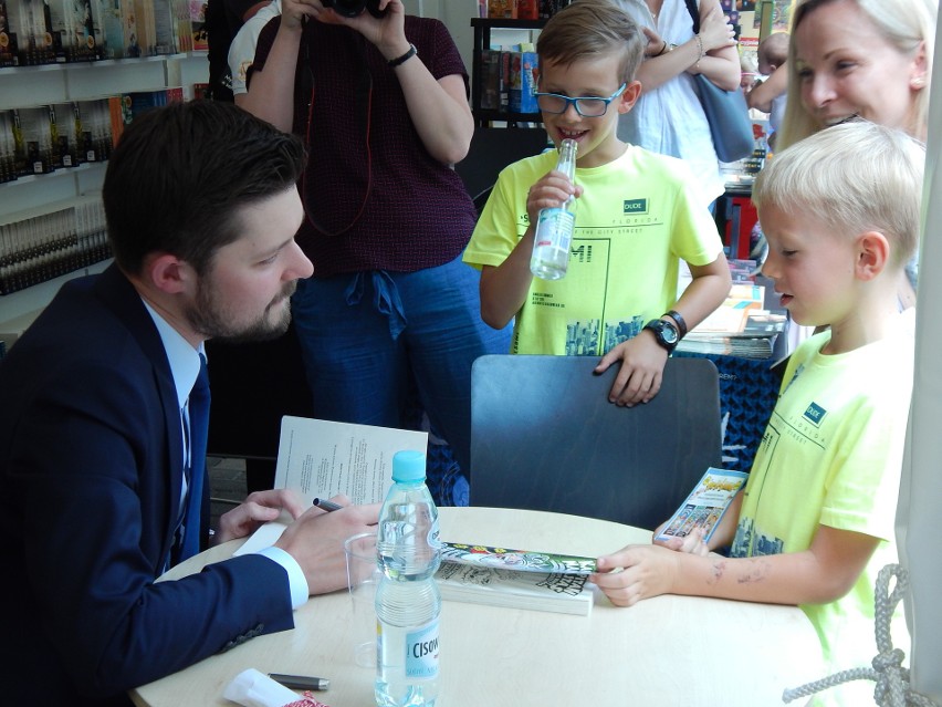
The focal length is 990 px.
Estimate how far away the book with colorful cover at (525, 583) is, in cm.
129.3
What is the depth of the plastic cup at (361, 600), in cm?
121.5
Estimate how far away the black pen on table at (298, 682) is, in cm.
110.9
